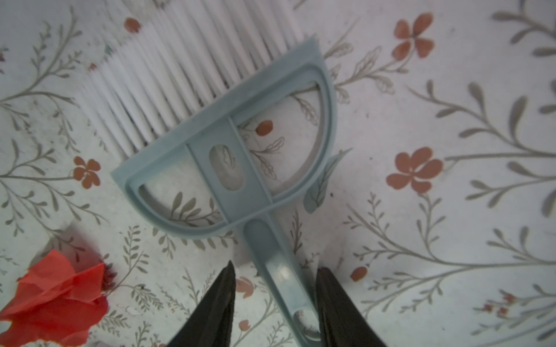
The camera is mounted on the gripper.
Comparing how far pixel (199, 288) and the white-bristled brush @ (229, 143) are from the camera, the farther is pixel (199, 288).
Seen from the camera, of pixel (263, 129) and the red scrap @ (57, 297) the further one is the red scrap @ (57, 297).
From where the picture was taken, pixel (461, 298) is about 8.7cm away.
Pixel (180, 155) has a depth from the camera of 9.2cm.
